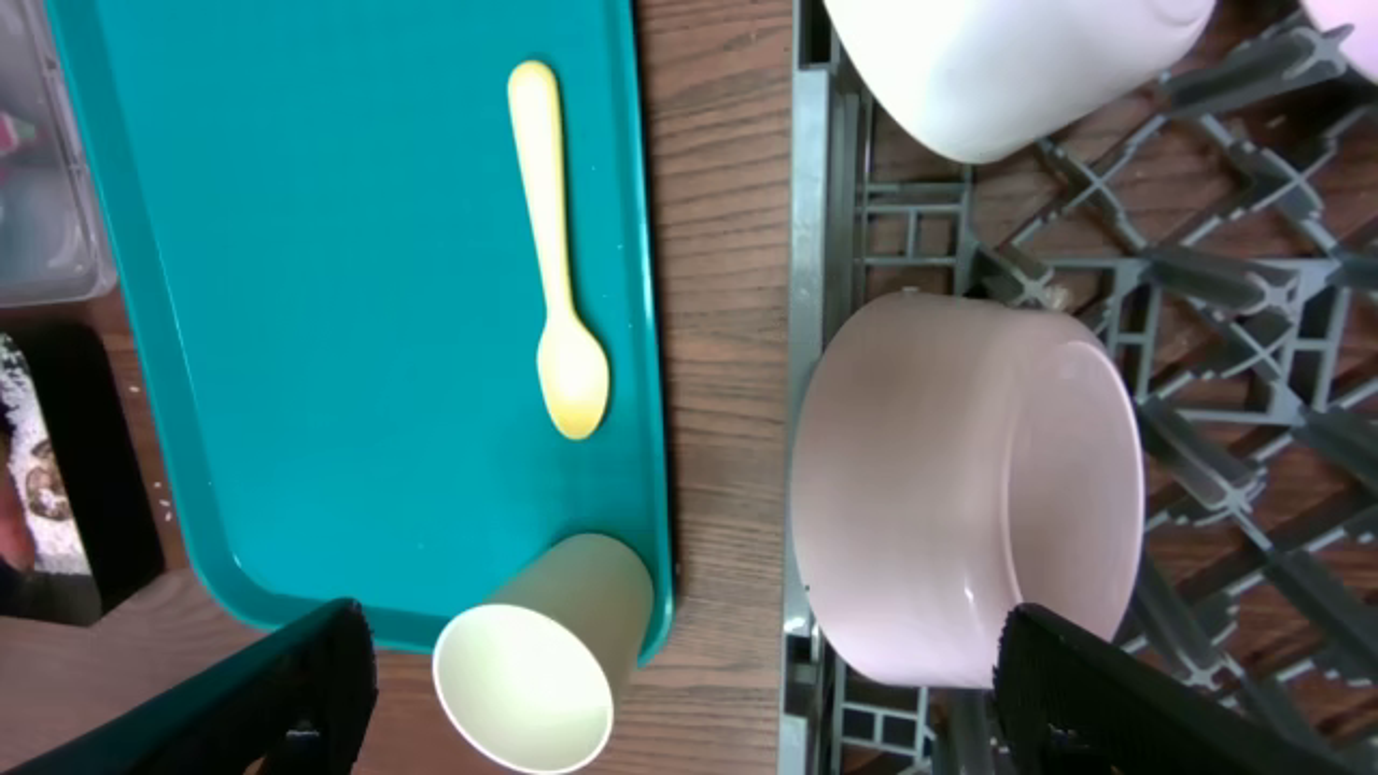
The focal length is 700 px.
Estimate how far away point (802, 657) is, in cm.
21.5
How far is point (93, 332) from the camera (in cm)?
41.0
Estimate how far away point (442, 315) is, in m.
0.334
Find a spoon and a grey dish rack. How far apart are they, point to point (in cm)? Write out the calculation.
Spoon: pixel (571, 362), depth ≈ 30.9 cm
Grey dish rack: pixel (1271, 300), depth ≈ 16.3 cm
Gap across the image ≈ 18.8 cm
Depth gap = 30.9 − 16.3 = 14.6 cm
Straight-line distance = √(gap across the image² + depth gap²) = √(18.8² + 14.6²) = 23.8 cm
